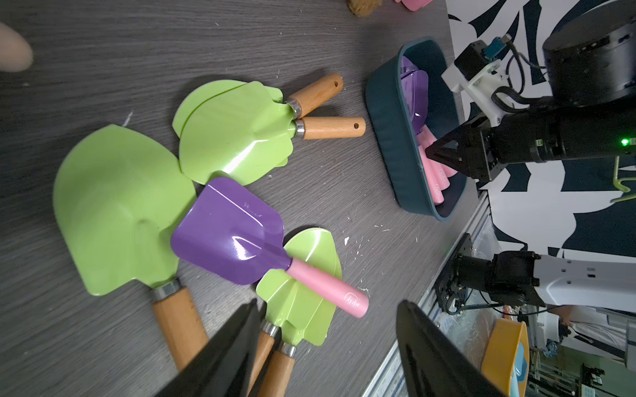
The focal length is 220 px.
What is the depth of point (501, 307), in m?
0.725
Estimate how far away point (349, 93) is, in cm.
29.7
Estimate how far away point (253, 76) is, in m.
0.212
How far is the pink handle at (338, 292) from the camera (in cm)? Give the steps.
Real size ≈ 9.7 cm
Endpoints: (290, 264), (367, 309)
Size in pixels = √((367 - 290)² + (309 - 264)²) = 89 px
Depth = focal length × real size / size in pixels = 220 × 9.7 / 89 = 24.0 cm
